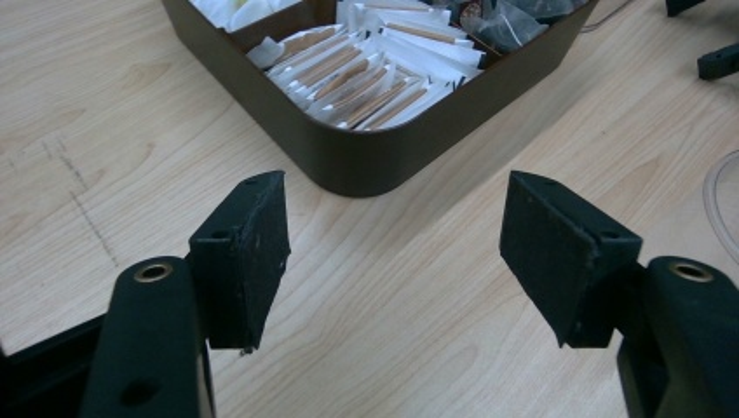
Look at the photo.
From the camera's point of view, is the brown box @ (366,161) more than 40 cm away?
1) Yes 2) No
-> 2
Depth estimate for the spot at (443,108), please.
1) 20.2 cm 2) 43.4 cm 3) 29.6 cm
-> 1
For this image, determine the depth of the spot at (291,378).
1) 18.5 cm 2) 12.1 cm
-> 1
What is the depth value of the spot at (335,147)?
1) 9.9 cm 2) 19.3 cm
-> 2
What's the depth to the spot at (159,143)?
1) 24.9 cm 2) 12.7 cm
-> 1
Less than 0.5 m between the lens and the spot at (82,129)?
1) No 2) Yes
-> 2
